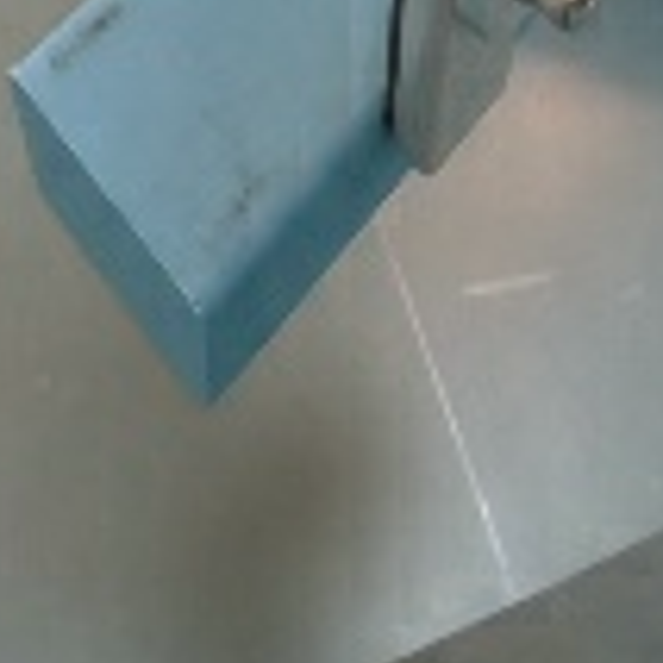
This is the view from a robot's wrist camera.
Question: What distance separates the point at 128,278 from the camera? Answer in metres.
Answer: That's 0.134 m.

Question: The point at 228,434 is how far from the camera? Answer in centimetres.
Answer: Roughly 27.5 cm.

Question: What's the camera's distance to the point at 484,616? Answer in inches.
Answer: Approximately 10.1 in.

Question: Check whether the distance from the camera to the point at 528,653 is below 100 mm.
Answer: nope

